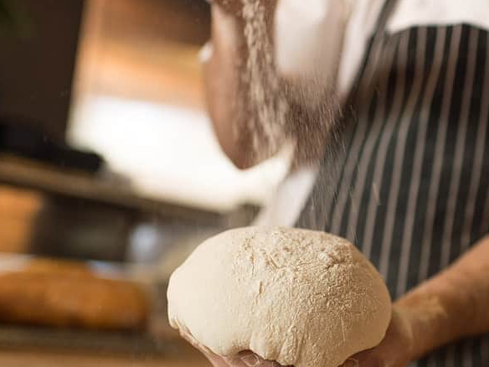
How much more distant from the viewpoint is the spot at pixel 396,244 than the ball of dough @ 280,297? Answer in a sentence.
My estimate is 0.41 m.

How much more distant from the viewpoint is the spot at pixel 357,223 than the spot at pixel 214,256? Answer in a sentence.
My estimate is 0.39 m.

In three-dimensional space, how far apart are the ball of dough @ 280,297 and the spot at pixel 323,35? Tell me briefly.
Looks like 0.54 m.

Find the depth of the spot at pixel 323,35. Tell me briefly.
Approximately 1.35 m.

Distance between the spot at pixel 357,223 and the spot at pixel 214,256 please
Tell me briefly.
Straight line: 0.41 m.

